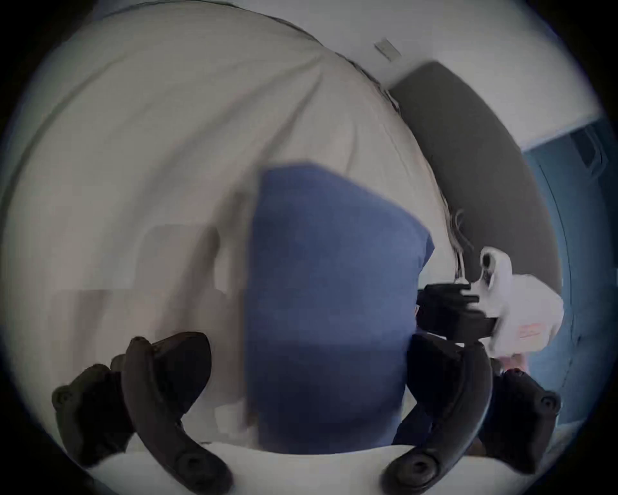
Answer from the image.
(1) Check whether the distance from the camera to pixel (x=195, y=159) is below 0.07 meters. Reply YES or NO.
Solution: NO.
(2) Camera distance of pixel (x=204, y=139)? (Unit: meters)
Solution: Around 0.121 meters.
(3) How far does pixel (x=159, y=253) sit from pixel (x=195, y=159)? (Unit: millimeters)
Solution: Around 77 millimeters.
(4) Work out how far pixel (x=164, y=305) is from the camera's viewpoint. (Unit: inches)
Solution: Around 3.2 inches.
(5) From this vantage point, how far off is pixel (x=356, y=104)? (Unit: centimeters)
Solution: Around 36.6 centimeters.
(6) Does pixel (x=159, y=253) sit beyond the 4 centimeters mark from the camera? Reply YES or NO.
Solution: YES.
